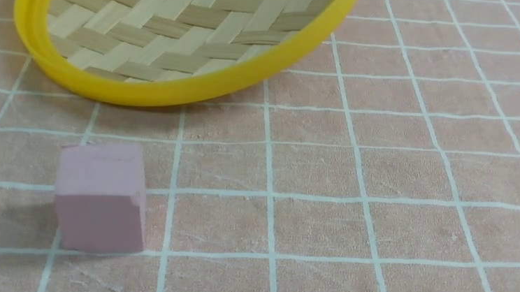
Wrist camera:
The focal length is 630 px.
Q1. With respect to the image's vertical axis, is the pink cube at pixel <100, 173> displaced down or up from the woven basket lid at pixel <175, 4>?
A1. down

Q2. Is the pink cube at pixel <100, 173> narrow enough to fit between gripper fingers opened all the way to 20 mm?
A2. no

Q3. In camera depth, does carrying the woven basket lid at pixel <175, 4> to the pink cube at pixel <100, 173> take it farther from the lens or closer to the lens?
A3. closer

